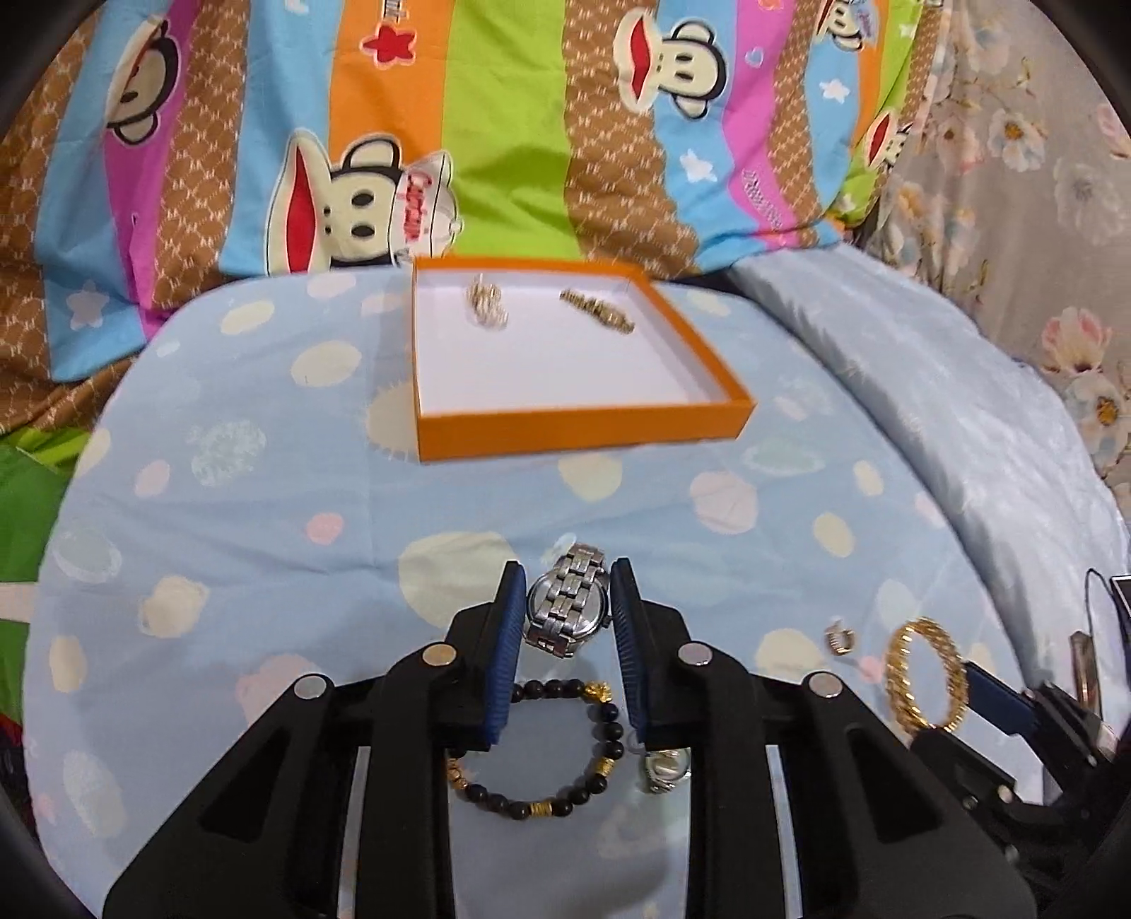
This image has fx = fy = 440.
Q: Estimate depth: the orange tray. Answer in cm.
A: Looks like 22.8 cm.
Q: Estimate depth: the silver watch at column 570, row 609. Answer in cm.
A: Looks like 11.9 cm.
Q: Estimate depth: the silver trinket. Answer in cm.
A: Looks like 13.6 cm.
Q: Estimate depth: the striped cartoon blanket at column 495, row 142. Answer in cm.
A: Looks like 38.2 cm.
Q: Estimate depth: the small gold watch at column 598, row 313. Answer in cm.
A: Looks like 35.4 cm.
